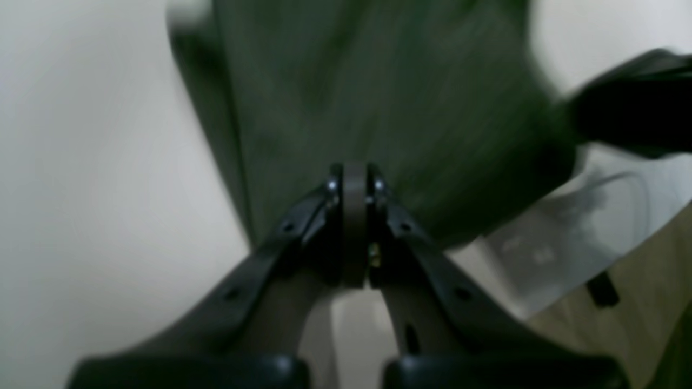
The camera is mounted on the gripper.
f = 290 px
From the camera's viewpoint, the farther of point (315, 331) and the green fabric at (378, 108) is the green fabric at (378, 108).
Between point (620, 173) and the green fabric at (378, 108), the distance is 21 cm.
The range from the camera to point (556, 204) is 21 cm.
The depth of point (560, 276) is 20 cm.
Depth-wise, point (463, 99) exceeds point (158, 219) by 6 cm.
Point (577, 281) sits 21 cm from the camera.
